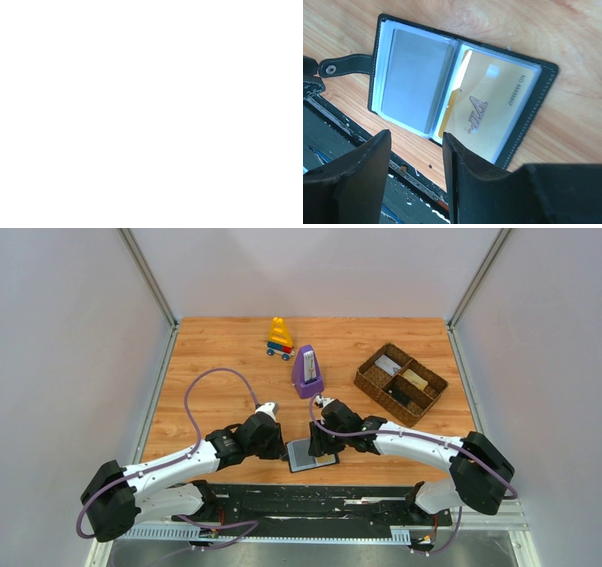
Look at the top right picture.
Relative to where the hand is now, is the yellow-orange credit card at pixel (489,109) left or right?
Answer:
right
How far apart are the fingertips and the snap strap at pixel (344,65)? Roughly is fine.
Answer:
roughly 10 cm
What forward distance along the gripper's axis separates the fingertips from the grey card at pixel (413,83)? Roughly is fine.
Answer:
roughly 5 cm
